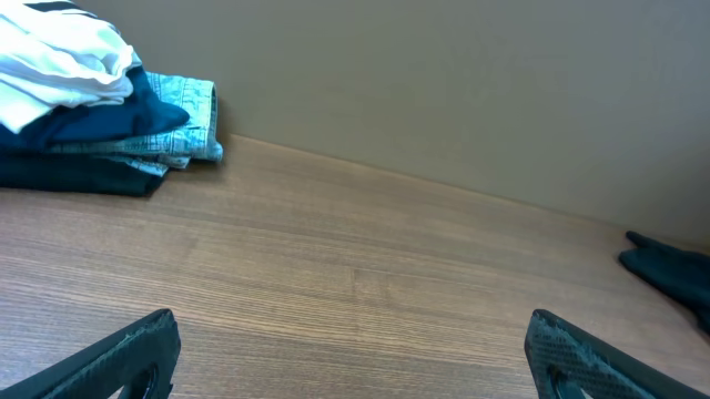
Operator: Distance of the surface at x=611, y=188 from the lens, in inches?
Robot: 27.1 in from the camera.
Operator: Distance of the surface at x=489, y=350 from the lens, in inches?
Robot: 13.5 in from the camera.
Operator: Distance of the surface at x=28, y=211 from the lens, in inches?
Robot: 12.7 in from the camera.
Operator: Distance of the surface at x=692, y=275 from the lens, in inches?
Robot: 23.5 in from the camera.
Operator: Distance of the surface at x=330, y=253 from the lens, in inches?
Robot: 15.7 in from the camera.
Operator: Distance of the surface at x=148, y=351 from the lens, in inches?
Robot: 3.2 in from the camera.
